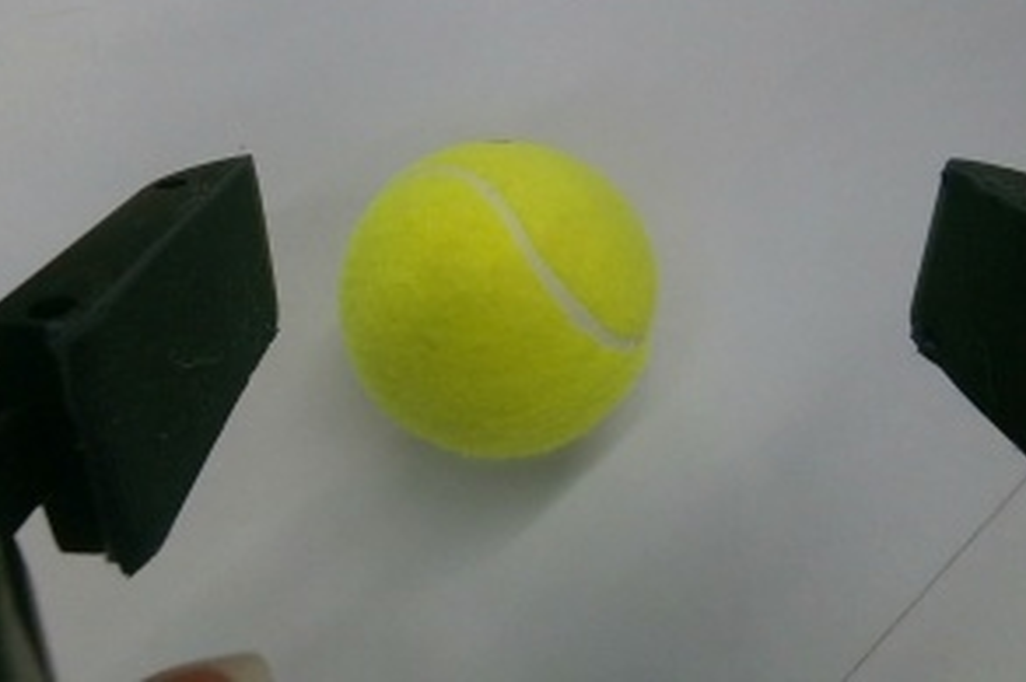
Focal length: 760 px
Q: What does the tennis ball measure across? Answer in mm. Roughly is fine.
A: Approximately 61 mm.
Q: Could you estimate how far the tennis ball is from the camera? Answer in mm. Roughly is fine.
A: I'd estimate 131 mm.
